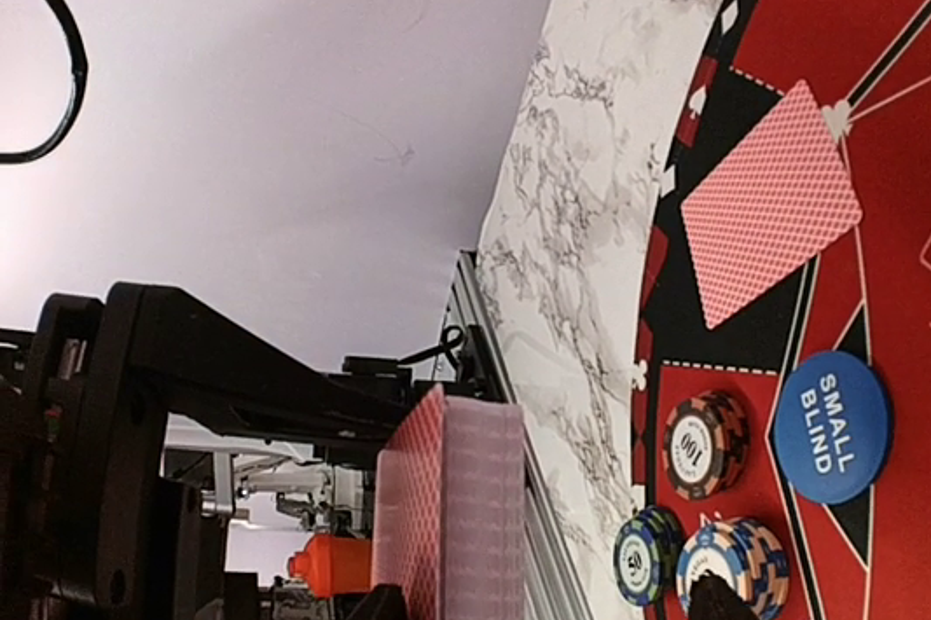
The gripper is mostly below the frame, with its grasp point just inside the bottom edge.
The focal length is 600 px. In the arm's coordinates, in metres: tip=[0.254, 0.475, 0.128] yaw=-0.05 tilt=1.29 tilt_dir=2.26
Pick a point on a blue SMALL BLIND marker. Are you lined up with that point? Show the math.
Blue SMALL BLIND marker: pixel (832, 432)
Going straight down, the gripper lands at: (551, 611)
Offset right in the picture ≈ -0.028 m, after correcting for the viewing angle (in raw pixels, the point is right of the landing spot)
Offset up in the picture ≈ 0.037 m
Picture right, in the arm's axes = (cos(yaw), sin(yaw)) = (cos(-0.05), sin(-0.05)) = (0.999, -0.050)
Picture up, in the arm's axes = (-sin(yaw), cos(yaw)) = (0.050, 0.999)
Move = offset right * picture right + offset up * picture up = -0.028 * (0.999, -0.050) + 0.037 * (0.050, 0.999) = (-0.026, 0.038) m
New position = tip + move = (0.254, 0.475) + (-0.026, 0.038) = (0.228, 0.513) m
Length of the move = sqrt((-0.026)^2 + 0.038^2) = 0.046 m
Lined up (within 0.02 m)? 0.046 >= 0.02, so no
